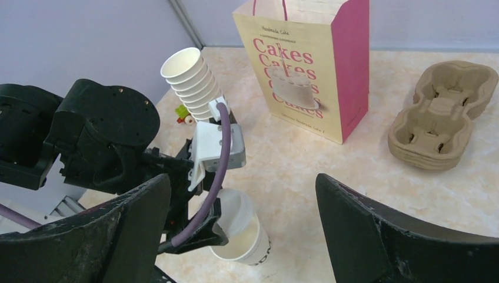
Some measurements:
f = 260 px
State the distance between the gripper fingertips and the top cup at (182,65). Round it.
43 cm.
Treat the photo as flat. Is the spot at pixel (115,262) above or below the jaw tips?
Below.
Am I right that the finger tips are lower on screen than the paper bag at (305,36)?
Yes.
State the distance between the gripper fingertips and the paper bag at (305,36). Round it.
31 cm.
